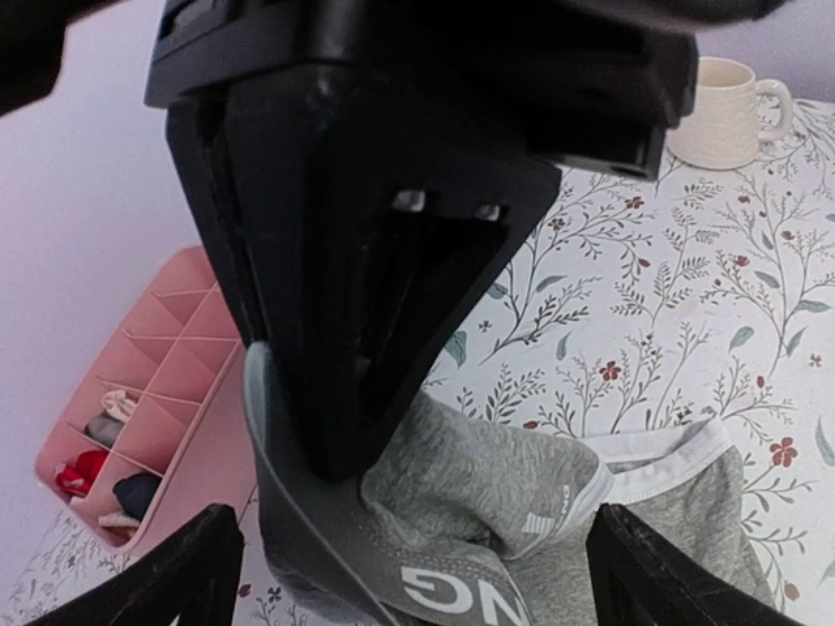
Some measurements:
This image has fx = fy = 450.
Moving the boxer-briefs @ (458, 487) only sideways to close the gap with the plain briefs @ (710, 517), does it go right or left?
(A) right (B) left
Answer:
A
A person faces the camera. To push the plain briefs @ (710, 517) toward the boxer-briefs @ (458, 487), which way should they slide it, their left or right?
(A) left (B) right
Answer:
B
